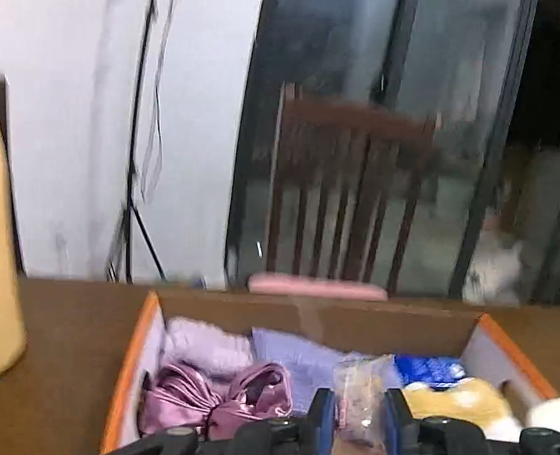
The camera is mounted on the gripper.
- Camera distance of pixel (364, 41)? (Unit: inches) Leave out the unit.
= 73.0
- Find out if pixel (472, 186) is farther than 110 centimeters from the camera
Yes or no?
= Yes
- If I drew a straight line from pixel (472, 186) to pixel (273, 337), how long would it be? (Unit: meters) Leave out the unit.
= 1.976
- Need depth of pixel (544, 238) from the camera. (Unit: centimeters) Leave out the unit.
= 239.3
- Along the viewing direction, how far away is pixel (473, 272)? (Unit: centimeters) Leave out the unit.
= 237.3
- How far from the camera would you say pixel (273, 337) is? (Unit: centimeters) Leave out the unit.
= 39.8
